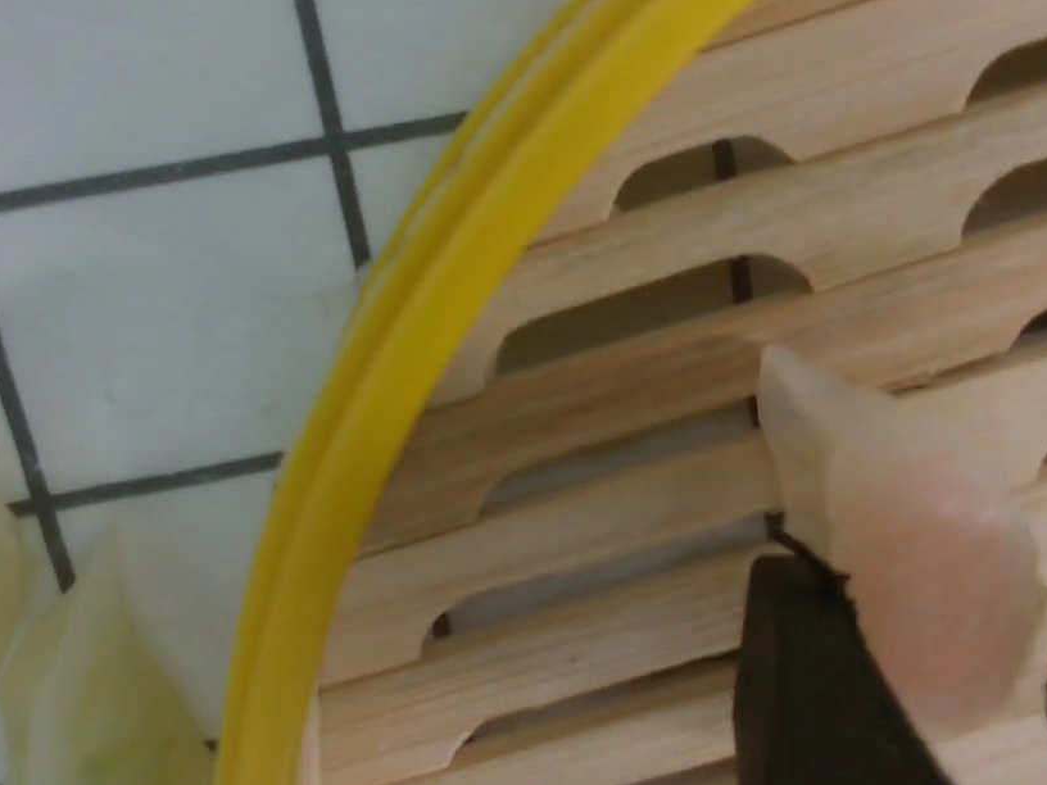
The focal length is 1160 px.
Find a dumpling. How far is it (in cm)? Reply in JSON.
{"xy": [918, 573], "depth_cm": 11.0}
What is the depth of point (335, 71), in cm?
14.3
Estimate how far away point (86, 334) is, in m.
0.15
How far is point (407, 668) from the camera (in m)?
0.14
